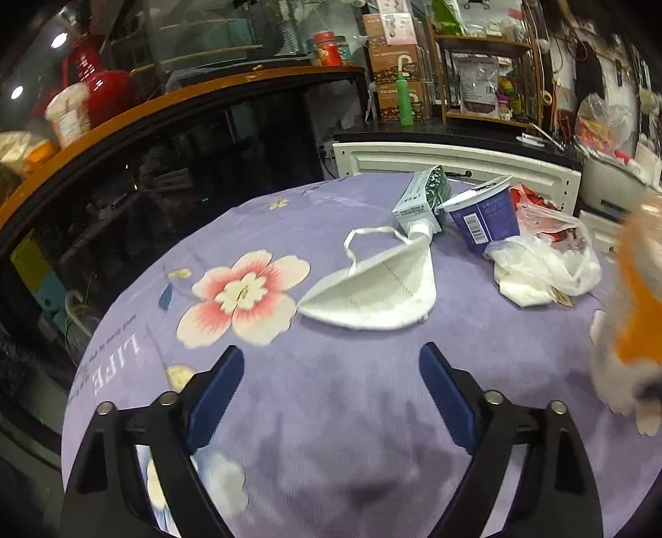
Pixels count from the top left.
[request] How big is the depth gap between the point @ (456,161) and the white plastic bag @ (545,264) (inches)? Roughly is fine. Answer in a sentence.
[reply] That's about 16 inches.
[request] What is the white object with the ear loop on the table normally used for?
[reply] Covering the nose and mouth
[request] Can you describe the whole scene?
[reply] A table covered with a purple flowered cloth holds a white face mask, a green and white carton, a blue tub and a plastic bag, with the two dark jaws of a gripper in front. Behind it are a dark counter with a white front, a small shelf unit, a green bottle and some stacked brown boxes. On the left, a curved wooden-edged surface holds a shiny red object.
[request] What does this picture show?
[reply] A gripper reaches over a table with a purple floral cloth, where a white face mask lies near a carton, a tub and a plastic bag.
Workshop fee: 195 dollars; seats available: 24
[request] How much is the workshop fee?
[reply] 195 dollars
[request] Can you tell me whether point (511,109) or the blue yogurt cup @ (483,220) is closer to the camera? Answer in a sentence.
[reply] That's the blue yogurt cup @ (483,220).
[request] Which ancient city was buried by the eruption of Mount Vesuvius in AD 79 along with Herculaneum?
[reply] The city was Pompeii.
